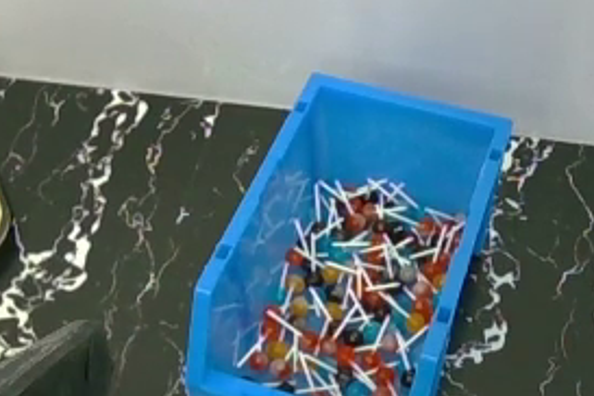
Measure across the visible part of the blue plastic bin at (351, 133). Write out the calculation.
Actual span ≈ 15.2 cm
Opposite edges: (226, 226), (457, 297)
Span in pixels = √((457 − 226)² + (297 − 226)²) = 242 px
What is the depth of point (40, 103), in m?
0.76
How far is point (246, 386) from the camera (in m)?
0.54
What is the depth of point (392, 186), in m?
0.67
